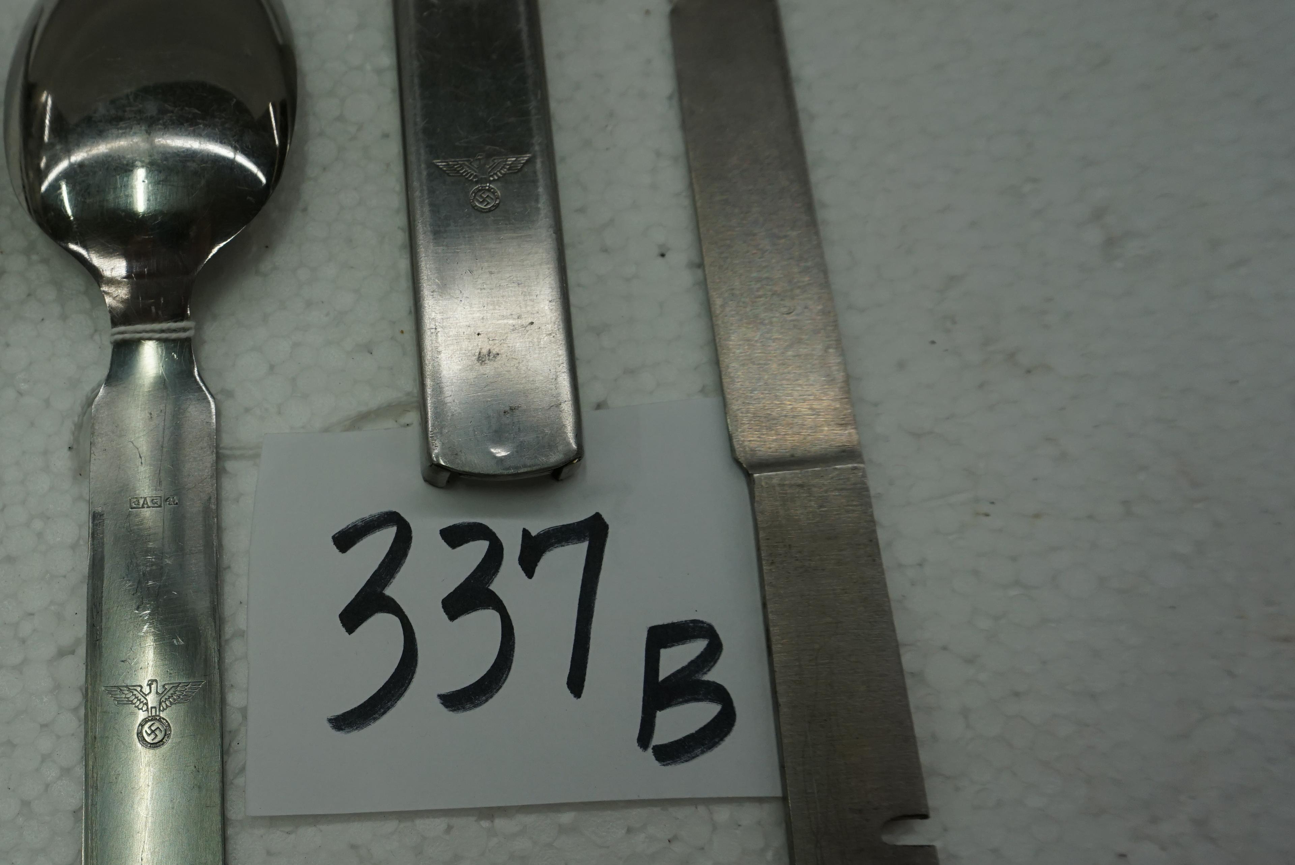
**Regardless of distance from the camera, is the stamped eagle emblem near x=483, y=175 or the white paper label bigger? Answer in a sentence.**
It'd be the white paper label.

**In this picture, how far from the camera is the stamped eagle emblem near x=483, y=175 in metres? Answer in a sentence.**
It's 0.158 m away.

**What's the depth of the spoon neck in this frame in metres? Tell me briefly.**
Roughly 0.155 m from the viewpoint.

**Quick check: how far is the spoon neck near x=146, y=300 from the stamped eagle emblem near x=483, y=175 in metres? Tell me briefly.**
Looks like 0.053 m.

